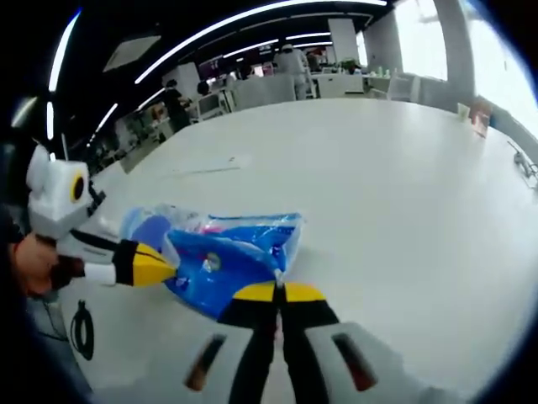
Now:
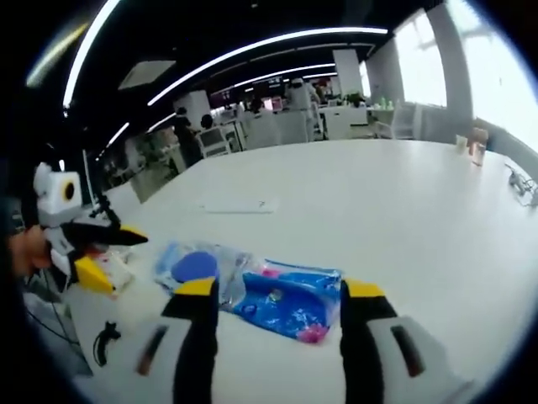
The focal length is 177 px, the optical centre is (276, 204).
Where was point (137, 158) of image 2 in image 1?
[128, 137]
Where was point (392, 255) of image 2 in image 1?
[383, 216]
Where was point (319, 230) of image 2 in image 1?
[287, 182]
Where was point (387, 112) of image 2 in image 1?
[384, 80]
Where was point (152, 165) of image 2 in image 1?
[144, 142]
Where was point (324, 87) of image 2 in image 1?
[318, 55]
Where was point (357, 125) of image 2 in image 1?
[352, 93]
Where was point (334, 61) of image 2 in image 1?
[329, 30]
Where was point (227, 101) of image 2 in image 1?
[216, 71]
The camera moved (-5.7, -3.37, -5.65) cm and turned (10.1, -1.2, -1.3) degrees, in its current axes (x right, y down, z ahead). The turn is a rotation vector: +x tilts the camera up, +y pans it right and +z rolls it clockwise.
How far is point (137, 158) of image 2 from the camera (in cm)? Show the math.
In image 1: (128, 137)
Lens distortion: too large to triangulate
Depth ≈ 431.8 cm
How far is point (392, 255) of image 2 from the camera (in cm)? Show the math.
In image 1: (383, 216)
Lens distortion: too large to triangulate
Depth ≈ 23.1 cm
